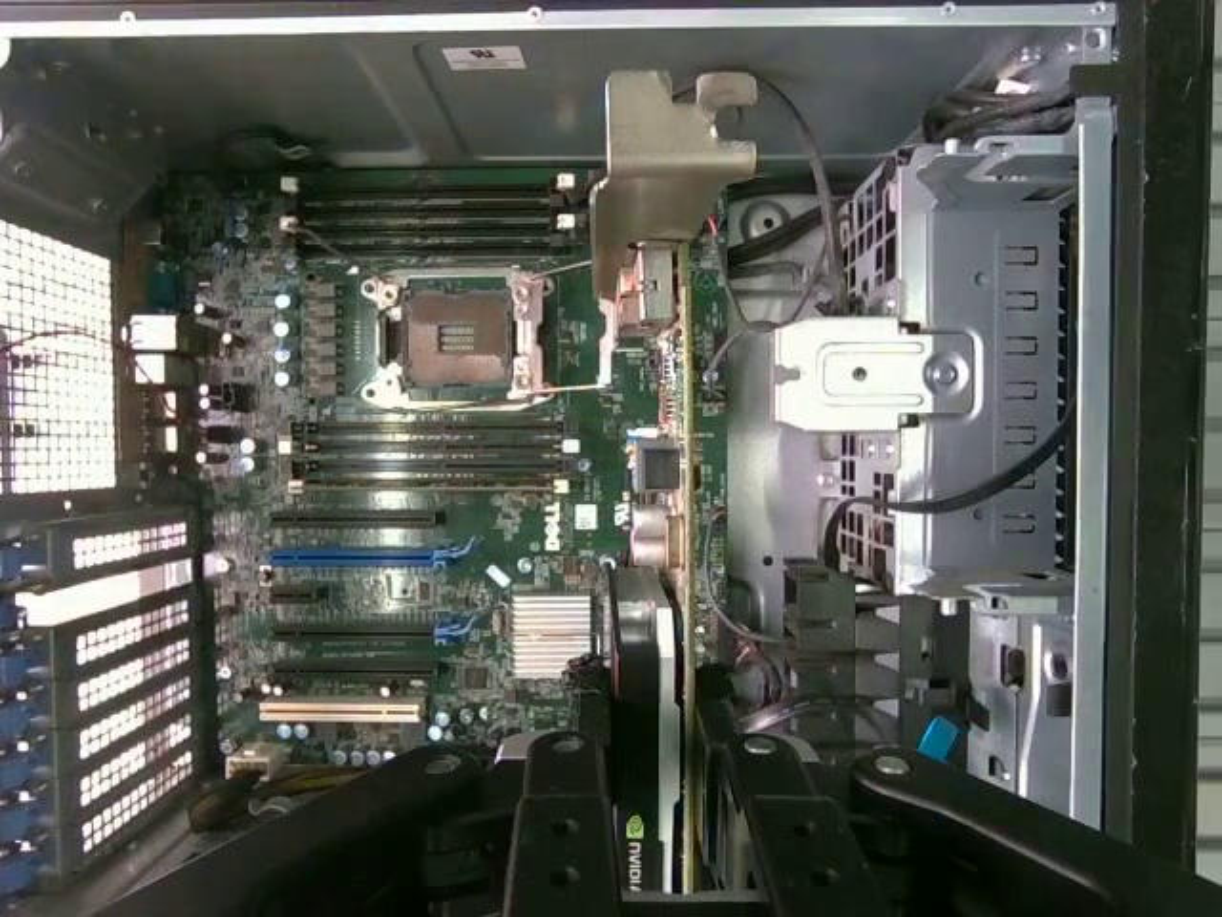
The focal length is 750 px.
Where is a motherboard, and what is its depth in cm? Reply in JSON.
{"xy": [443, 438], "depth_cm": 40.0}
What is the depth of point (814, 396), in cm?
31.8
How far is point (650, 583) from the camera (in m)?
0.149
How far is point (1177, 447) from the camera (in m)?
0.252
